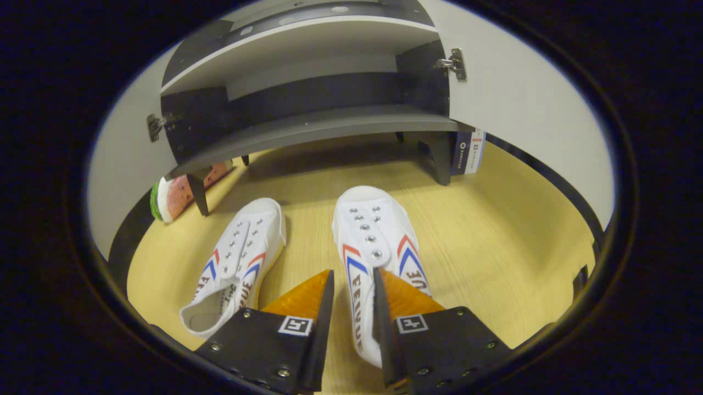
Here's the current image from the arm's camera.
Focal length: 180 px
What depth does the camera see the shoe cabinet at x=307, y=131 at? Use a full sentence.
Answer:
In this image, the depth of the shoe cabinet at x=307, y=131 is roughly 17.5 cm.
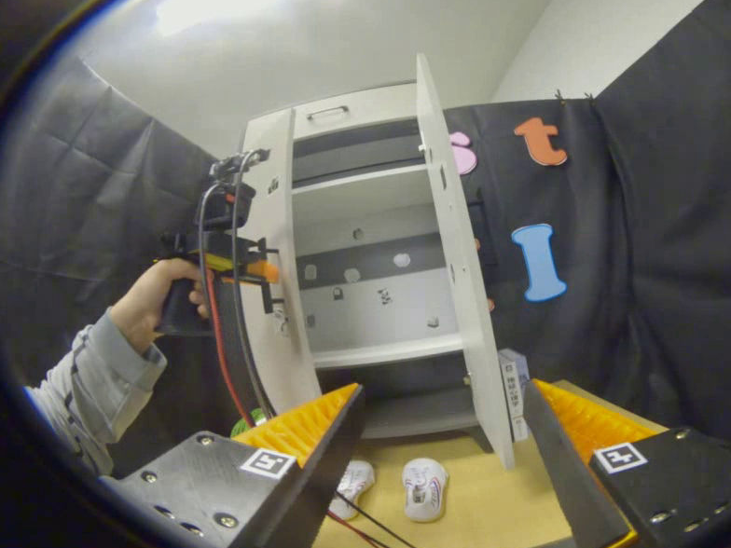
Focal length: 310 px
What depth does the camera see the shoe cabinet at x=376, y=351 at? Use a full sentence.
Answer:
In this image, the depth of the shoe cabinet at x=376, y=351 is roughly 61.6 cm.
